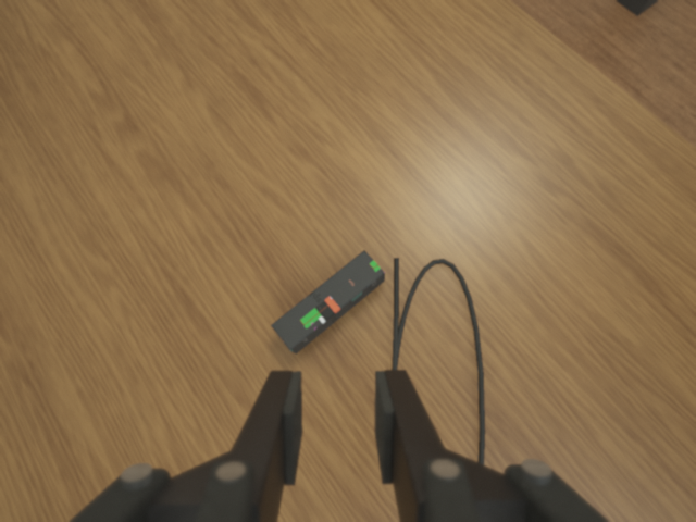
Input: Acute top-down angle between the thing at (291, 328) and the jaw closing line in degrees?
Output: 39 deg
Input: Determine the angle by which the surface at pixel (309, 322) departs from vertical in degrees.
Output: 90 deg
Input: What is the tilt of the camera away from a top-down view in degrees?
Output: 19 deg
